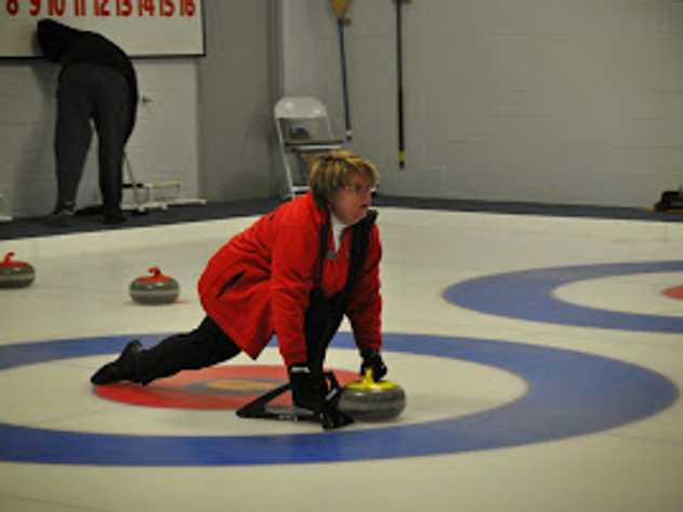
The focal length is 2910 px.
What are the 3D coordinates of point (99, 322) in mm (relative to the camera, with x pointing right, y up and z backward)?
(-1093, -299, -13134)

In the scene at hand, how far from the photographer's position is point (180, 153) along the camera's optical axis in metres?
23.7

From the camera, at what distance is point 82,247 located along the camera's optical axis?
1917 cm

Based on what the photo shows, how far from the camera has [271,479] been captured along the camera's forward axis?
7.58 m

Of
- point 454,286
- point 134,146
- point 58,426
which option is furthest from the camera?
point 134,146

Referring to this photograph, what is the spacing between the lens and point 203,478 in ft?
24.9

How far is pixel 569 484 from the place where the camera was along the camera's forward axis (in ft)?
24.4

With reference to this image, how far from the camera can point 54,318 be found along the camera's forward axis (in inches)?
525

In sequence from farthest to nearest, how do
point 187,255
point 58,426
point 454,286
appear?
point 187,255 > point 454,286 > point 58,426

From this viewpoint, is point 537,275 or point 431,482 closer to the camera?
point 431,482

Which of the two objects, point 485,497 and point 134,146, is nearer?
point 485,497

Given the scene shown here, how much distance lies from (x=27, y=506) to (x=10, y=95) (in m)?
14.0

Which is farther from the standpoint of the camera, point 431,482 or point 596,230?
point 596,230

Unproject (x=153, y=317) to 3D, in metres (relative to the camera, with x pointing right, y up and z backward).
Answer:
(-0.86, -0.28, -13.36)

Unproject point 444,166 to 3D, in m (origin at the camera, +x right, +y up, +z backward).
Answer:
(0.87, 0.75, -24.37)

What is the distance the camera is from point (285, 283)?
8.68 m

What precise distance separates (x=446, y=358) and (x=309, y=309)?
2.29 metres

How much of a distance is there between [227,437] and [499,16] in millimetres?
15223

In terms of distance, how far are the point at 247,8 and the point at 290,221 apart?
633 inches

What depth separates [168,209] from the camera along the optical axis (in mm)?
22783

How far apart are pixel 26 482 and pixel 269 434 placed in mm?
1266

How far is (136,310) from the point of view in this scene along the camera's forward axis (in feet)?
45.4

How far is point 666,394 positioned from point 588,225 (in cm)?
1079
